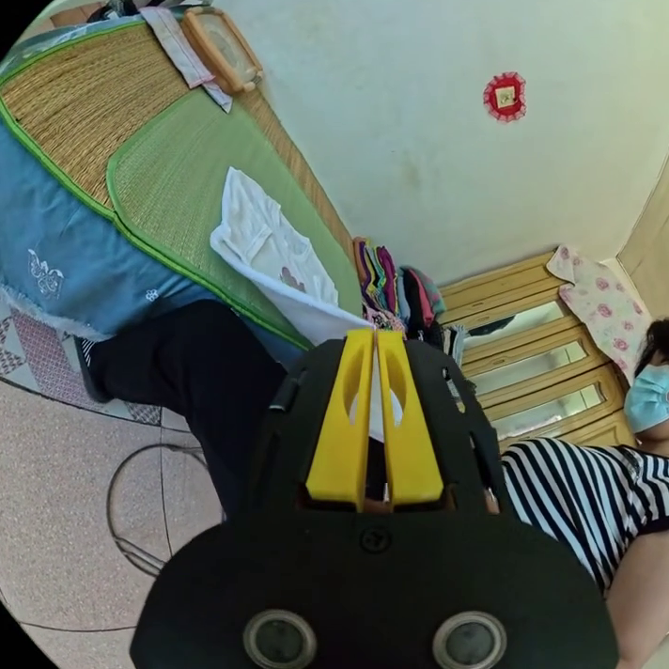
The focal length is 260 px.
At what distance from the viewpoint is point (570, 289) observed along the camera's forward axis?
191.9 centimetres

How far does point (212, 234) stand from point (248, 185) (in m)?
0.314

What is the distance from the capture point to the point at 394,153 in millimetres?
1431

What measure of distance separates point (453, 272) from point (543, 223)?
1.093 metres

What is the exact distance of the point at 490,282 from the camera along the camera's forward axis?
96.12 inches

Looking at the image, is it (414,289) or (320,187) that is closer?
(320,187)

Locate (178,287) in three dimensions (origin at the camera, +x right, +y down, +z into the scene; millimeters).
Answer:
(-323, -97, 491)

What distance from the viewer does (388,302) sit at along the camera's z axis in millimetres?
1882

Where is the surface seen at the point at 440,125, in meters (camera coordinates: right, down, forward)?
(0.598, -1.306, 1.237)

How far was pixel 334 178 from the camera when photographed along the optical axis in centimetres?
158.9

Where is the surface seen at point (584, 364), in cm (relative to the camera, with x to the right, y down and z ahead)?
(230.0, 26.6, 170.4)

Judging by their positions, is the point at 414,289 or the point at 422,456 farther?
the point at 414,289

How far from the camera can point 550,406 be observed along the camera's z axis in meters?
1.790

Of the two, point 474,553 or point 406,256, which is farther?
point 406,256

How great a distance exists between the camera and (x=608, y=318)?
62.70 inches

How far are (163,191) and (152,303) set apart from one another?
23.4 cm

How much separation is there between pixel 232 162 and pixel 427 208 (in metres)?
1.585

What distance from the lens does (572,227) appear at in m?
1.885

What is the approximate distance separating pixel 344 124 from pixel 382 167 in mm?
404

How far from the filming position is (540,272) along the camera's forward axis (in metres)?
2.182

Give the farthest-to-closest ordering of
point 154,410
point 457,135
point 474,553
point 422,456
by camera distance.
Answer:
point 457,135, point 154,410, point 422,456, point 474,553

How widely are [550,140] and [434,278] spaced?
69.06 inches

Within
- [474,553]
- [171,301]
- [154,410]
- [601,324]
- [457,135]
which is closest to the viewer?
[474,553]
